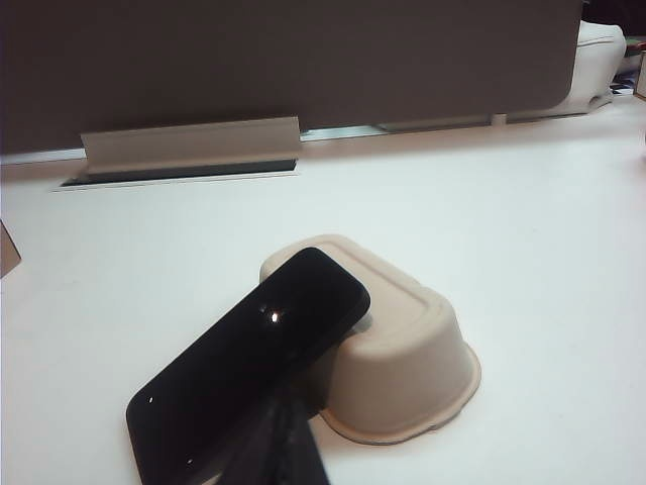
Prompt: How far away does the point at x=414, y=457 sit from the point where this was shot?
Response: Its depth is about 10.2 inches.

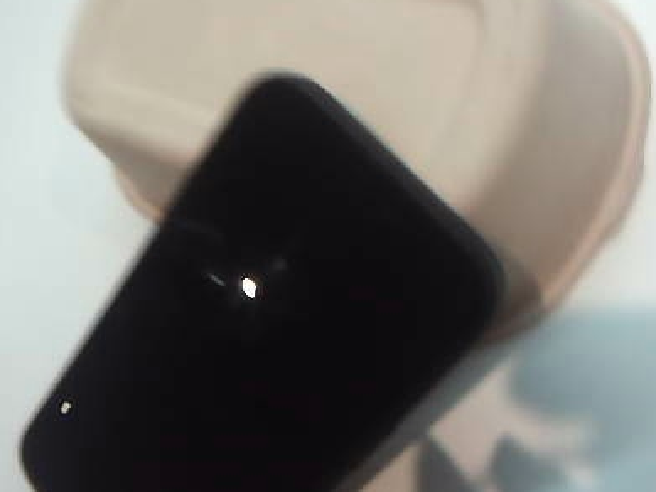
Prompt: How far away does the point at x=258, y=191 sit from the point where this was shot?
Response: Its depth is about 7.4 inches.

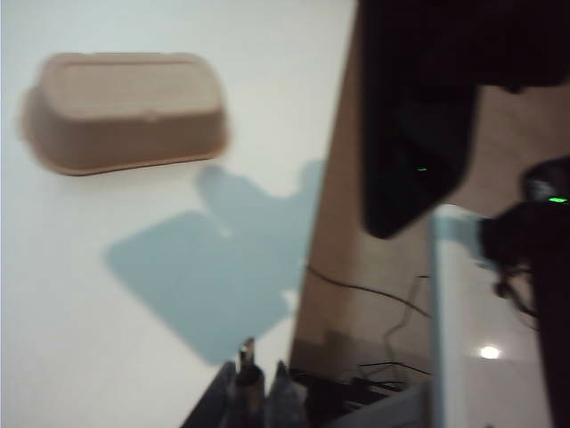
Prompt: How far away does the point at x=82, y=45 sit from the point where this was shot?
Response: Its depth is about 17.1 inches.

